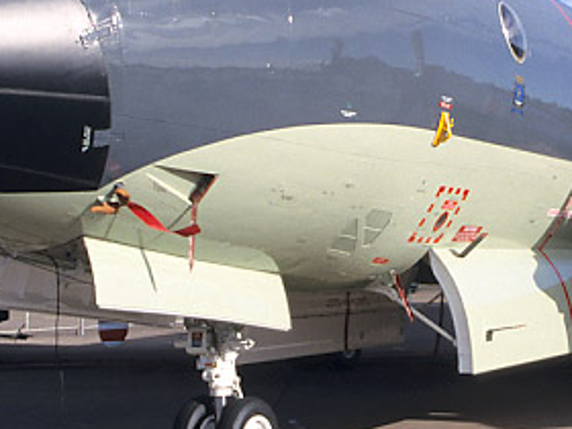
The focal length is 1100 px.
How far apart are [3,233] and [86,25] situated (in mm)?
1608

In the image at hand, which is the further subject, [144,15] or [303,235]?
[303,235]

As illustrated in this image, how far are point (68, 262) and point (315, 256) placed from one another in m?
1.89

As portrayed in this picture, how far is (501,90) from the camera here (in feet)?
31.9

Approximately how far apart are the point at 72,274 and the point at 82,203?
1257 millimetres

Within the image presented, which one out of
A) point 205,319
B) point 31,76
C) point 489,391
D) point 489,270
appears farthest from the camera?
point 489,391

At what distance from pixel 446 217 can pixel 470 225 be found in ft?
1.49

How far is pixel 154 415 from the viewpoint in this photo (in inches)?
522

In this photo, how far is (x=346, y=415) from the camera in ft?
40.1

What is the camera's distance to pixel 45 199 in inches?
276

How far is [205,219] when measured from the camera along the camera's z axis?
7.73 meters

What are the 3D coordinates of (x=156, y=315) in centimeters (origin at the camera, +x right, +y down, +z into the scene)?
(-86, 68, 772)

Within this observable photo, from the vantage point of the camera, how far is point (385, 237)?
9.06 m

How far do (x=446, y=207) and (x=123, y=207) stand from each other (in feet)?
10.5

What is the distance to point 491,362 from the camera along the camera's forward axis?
30.3 ft

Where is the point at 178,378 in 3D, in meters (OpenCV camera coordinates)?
(-1.61, 2.52, 17.60)

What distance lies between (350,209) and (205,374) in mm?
1652

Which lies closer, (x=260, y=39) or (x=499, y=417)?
(x=260, y=39)

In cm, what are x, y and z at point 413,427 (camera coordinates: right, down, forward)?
(129, 214, 1113)

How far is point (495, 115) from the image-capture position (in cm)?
962

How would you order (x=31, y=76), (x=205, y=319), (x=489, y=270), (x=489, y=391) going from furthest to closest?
(x=489, y=391) > (x=489, y=270) > (x=205, y=319) > (x=31, y=76)

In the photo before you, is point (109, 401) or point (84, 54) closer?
point (84, 54)

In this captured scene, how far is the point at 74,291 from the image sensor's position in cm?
834
